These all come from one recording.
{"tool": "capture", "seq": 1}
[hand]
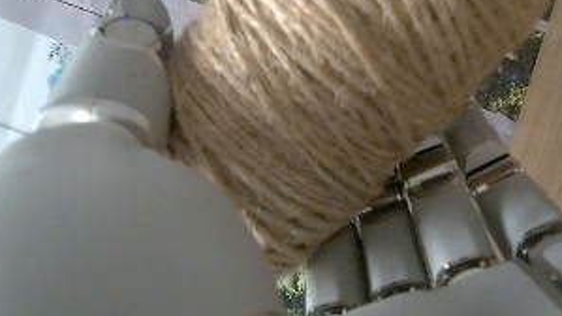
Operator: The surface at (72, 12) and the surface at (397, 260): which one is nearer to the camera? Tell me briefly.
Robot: Going with the surface at (397, 260).
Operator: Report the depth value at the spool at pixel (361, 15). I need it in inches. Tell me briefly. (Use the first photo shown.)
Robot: Depth: 3.3 in.
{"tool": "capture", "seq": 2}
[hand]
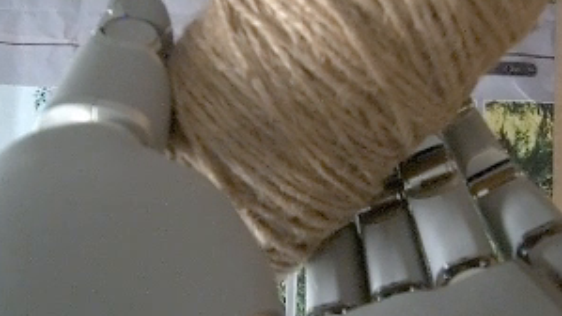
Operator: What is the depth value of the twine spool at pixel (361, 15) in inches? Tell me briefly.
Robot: 3.3 in.
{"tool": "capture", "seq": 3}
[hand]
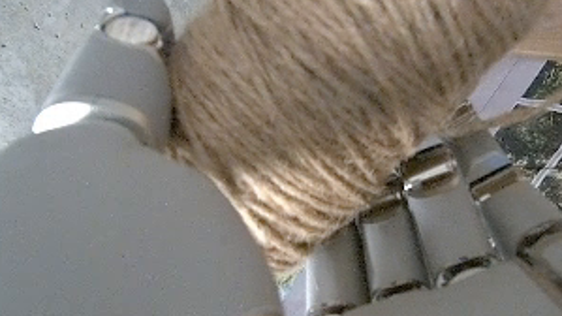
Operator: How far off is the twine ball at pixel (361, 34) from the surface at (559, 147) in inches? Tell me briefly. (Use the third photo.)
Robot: ~23.8 in
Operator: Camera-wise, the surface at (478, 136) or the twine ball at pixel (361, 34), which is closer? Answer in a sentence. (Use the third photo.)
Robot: It looks like the twine ball at pixel (361, 34) is nearer.
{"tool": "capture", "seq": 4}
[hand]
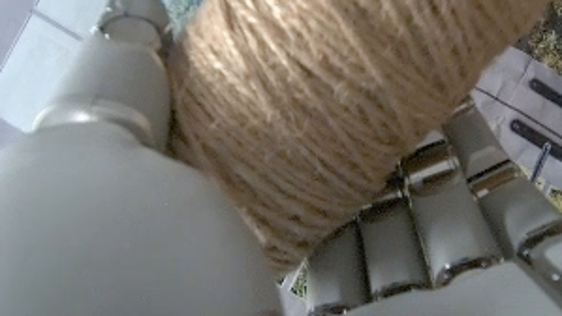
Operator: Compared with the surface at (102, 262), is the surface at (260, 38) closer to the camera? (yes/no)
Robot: no
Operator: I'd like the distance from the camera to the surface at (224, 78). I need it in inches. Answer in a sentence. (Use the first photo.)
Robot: Its depth is about 3.6 in.
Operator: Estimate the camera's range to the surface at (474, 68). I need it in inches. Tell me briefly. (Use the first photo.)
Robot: Somewhere near 3.6 in.
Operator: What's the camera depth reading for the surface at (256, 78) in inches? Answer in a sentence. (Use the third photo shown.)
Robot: The camera is 3.6 in from the surface at (256, 78).
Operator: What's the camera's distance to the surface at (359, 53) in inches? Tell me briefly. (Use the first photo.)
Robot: Estimated at 3.3 in.
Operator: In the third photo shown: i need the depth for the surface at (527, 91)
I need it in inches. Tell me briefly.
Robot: 25.9 in or so.
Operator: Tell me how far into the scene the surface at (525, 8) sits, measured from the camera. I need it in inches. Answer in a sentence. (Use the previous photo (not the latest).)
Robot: That's 3.5 in.
